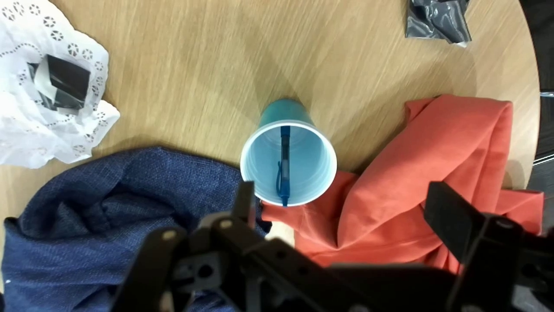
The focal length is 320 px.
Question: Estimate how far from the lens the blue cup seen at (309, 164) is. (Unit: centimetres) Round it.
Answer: 38

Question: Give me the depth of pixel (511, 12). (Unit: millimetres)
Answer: 374

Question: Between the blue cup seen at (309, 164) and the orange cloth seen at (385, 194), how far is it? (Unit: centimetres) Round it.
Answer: 11

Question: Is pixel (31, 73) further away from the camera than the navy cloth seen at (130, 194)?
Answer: No.

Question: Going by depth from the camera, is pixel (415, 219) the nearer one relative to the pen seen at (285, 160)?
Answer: No.

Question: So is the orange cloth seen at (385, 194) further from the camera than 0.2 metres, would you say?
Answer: Yes.

